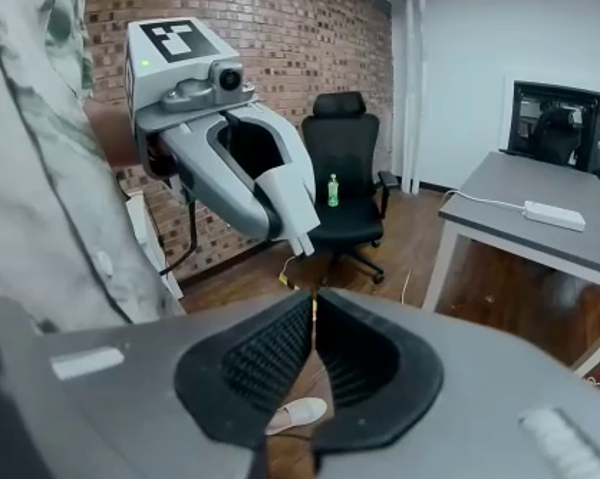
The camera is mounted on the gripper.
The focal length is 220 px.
| pixel (x=470, y=144) / pixel (x=427, y=20) distance (inches) | 51.6 |
| pixel (x=427, y=20) compared to pixel (x=230, y=15), nearer | pixel (x=230, y=15) |
| real distance pixel (x=362, y=211) to pixel (x=230, y=15) (inches) | 53.9 |
| sensor-to-pixel (x=470, y=144) distance (inches) | 63.0 |
| pixel (x=483, y=158) distance from viewpoint (inches) | 62.0 |
| depth to pixel (x=362, y=211) (inches) | 47.0 |
| pixel (x=439, y=301) distance from viewpoint (inches) | 42.9 |
| pixel (x=286, y=49) depth (inches) | 41.3 |
